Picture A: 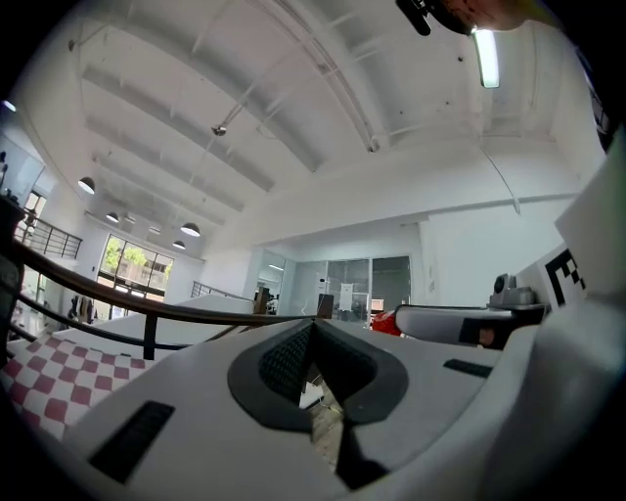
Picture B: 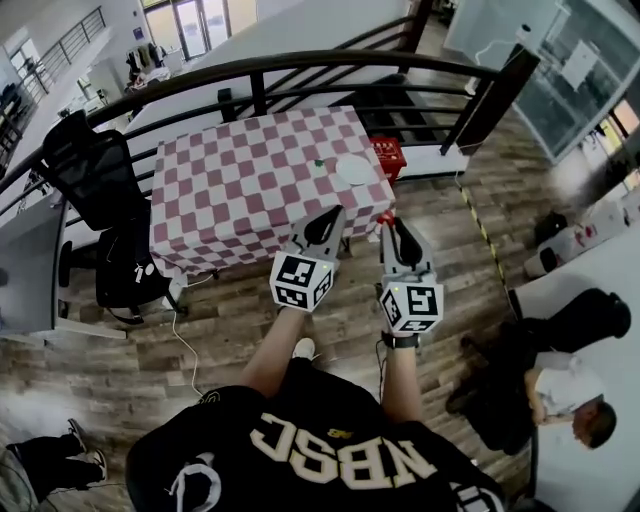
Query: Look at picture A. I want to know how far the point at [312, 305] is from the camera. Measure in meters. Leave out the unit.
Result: 3.89
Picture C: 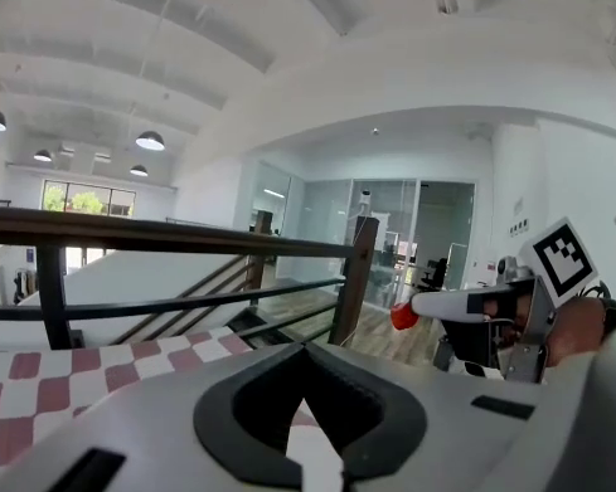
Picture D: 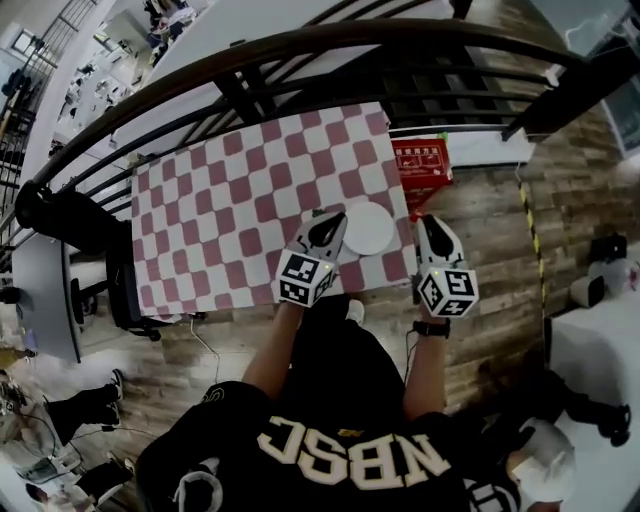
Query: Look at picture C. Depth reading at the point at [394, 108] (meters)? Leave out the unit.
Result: 1.24
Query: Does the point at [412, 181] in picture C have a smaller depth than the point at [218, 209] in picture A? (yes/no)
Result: Yes.
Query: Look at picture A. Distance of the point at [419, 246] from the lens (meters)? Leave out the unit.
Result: 2.76
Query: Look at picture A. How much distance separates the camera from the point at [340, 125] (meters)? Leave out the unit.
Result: 1.83
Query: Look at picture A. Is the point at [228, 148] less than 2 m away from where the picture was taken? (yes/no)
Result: No.
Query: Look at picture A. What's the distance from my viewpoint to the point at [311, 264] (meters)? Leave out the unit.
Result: 4.39
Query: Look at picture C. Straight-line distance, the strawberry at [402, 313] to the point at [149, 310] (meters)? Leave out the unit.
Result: 0.64
